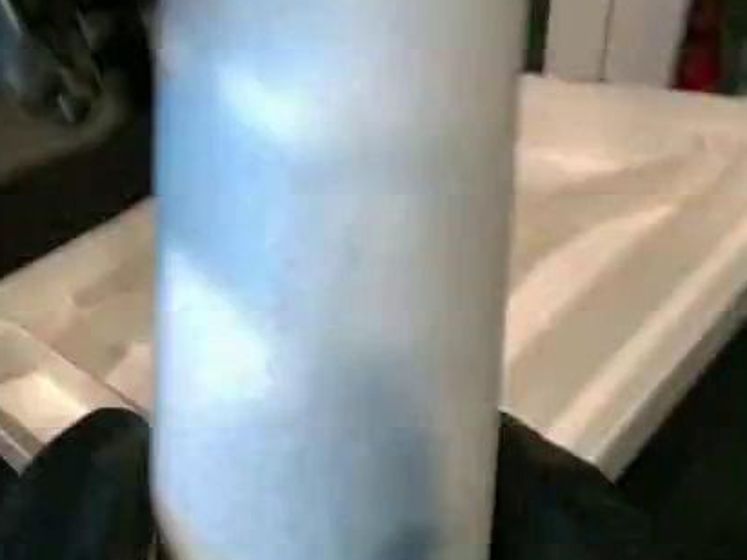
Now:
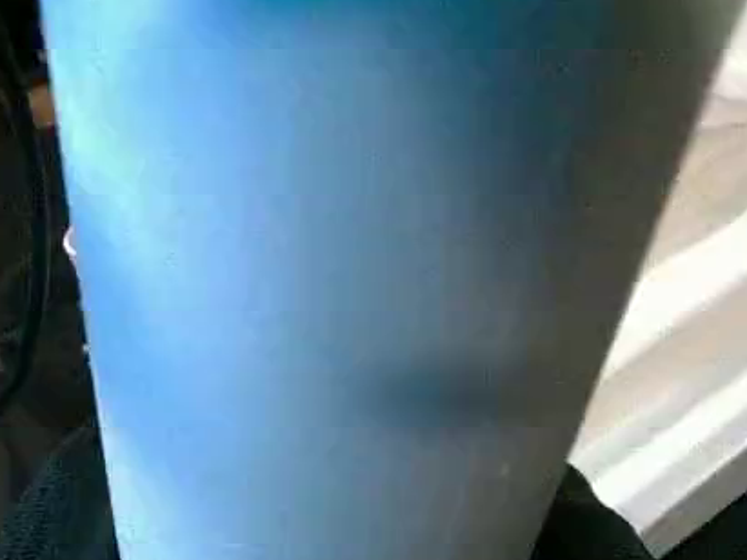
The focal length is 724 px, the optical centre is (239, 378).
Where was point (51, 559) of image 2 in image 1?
on the gripper
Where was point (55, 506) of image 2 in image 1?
on the gripper
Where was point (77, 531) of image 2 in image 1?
on the gripper
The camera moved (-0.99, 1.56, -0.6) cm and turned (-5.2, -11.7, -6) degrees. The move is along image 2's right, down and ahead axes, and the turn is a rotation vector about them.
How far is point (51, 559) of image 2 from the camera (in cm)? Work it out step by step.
In image 1: it moves with the camera, so can't triangulate
Depth ≈ 6.8 cm
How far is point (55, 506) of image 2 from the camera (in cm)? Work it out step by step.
In image 1: it moves with the camera, so can't triangulate
Depth ≈ 7.4 cm
